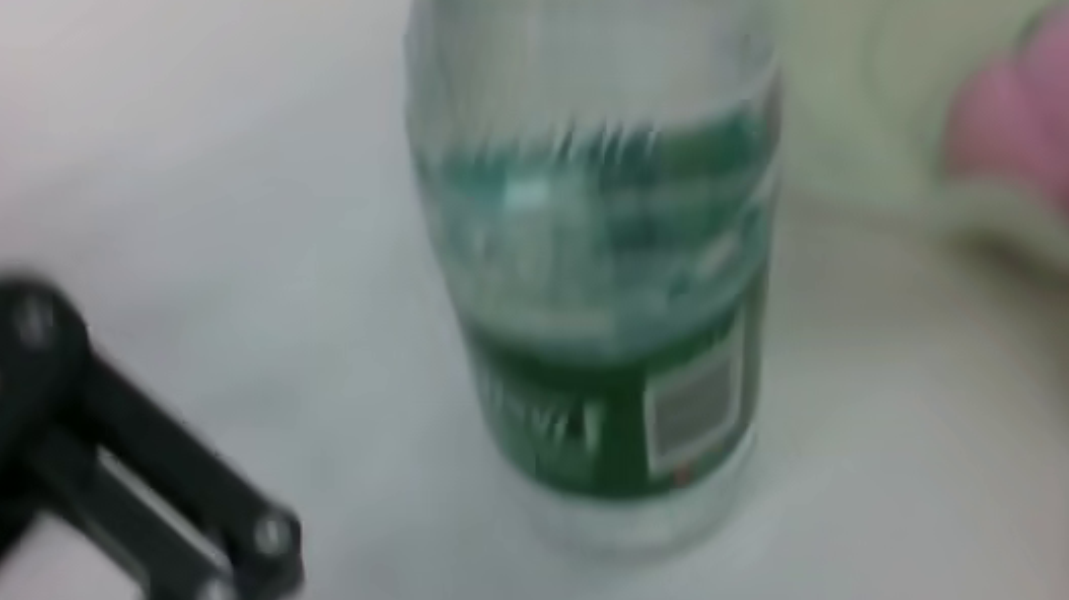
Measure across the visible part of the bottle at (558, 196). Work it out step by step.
Actual span ≈ 5.8 cm
Edges: (420, 196), (775, 196)
Span in pixels = 775 - 420 = 355 px
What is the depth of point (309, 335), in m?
0.311
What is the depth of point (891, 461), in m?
0.276
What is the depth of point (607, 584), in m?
0.267
